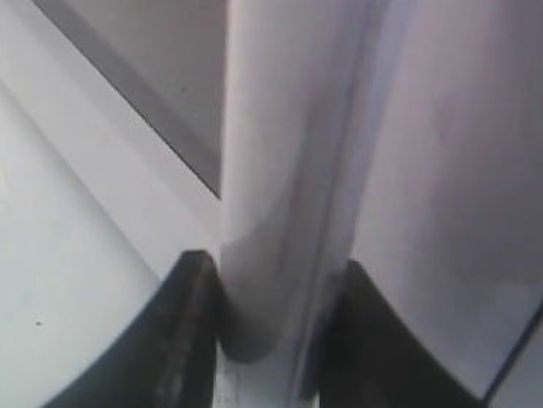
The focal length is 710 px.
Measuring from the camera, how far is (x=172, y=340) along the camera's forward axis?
8.9 cm

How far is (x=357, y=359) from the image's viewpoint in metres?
0.089

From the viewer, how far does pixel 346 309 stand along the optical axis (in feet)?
0.324

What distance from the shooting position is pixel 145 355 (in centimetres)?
8.6

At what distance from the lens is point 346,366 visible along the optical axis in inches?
3.38
